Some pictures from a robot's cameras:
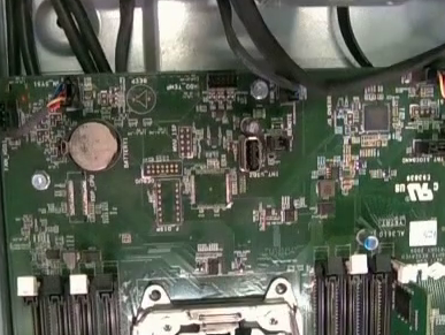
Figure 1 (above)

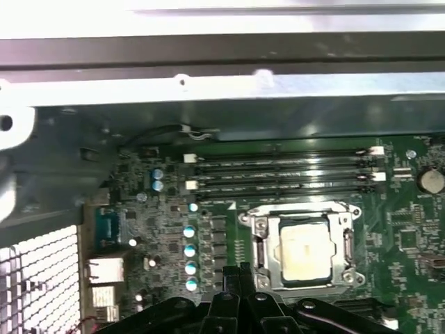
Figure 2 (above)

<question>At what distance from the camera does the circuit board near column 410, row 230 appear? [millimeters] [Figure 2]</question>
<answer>approx. 232 millimetres</answer>
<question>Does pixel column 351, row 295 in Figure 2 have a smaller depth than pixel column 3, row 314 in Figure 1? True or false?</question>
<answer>false</answer>
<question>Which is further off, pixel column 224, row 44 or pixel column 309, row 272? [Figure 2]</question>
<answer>pixel column 309, row 272</answer>
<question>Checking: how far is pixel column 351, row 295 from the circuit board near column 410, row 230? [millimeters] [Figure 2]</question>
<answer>approx. 74 millimetres</answer>
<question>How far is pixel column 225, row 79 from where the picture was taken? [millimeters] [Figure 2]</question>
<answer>approx. 78 millimetres</answer>
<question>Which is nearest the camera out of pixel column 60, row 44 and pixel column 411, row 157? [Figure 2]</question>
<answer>pixel column 60, row 44</answer>
